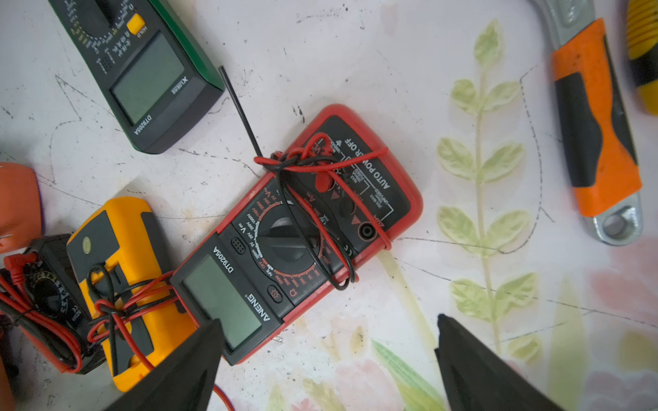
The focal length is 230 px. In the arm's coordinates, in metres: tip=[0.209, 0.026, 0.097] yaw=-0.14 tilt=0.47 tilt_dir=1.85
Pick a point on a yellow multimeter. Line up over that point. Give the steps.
Yellow multimeter: at (117, 240)
Spot straight below the gripper: (344, 282)
Gap right in the image ≈ -0.178 m
Gap up in the image ≈ 0.017 m
Image right, in the arm's axes = (cos(yaw), sin(yaw)) = (cos(-0.14), sin(-0.14)) = (0.990, -0.140)
Image up, in the arm's axes = (-sin(yaw), cos(yaw)) = (0.140, 0.990)
Move = gap right × image right + gap up × image up = -0.178 × (0.990, -0.140) + 0.017 × (0.140, 0.990) = (-0.174, 0.042) m
New position = tip + move = (0.209, 0.026) + (-0.174, 0.042) = (0.035, 0.068) m
Distance to move = √((-0.174)² + 0.042²) = 0.179 m
Lined up to begin with (within 0.02 m)? 0.179 ≥ 0.02, so no
